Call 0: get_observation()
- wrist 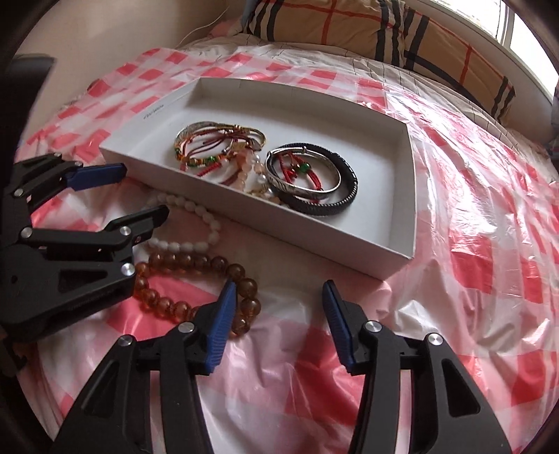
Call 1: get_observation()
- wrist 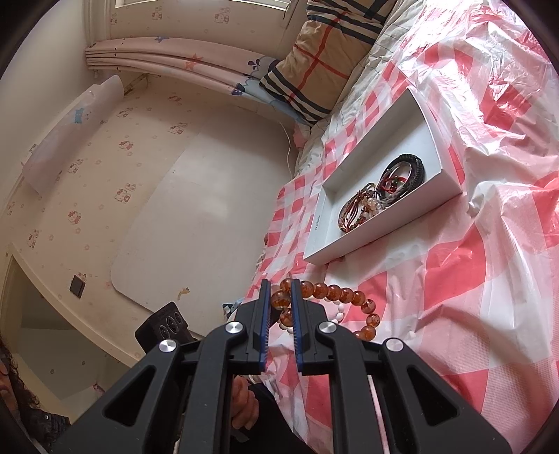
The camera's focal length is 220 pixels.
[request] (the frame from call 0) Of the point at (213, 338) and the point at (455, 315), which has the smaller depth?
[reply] the point at (213, 338)
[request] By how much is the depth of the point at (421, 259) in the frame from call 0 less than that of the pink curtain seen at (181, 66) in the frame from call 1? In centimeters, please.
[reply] 74.2 cm
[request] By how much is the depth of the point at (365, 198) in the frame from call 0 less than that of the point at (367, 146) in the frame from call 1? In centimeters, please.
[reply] 15.8 cm
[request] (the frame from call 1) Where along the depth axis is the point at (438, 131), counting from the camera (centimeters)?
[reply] 16.7 cm
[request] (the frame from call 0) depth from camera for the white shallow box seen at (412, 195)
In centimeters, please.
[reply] 13.4 cm
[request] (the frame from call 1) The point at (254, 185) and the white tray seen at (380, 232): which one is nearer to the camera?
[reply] the white tray seen at (380, 232)
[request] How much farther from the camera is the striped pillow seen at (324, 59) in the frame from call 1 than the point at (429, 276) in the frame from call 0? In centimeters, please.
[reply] 55.5 cm
